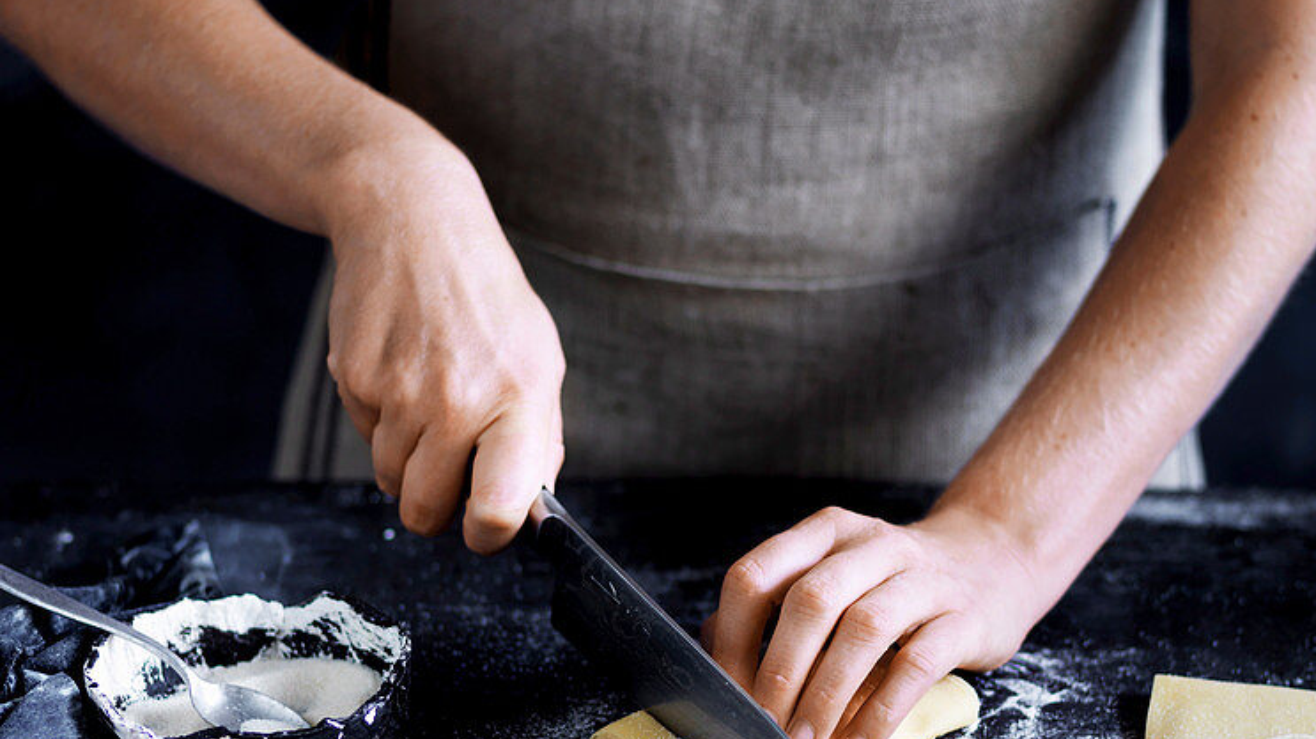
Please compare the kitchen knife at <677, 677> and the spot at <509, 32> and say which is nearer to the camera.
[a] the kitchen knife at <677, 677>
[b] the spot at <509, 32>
a
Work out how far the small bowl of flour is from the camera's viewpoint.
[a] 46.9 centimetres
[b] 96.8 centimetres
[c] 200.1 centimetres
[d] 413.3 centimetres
b
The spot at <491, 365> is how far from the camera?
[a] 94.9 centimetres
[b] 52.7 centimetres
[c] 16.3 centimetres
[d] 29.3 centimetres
a
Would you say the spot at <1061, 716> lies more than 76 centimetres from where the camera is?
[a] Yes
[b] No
a
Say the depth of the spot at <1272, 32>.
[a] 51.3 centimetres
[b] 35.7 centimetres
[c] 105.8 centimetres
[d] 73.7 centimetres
c
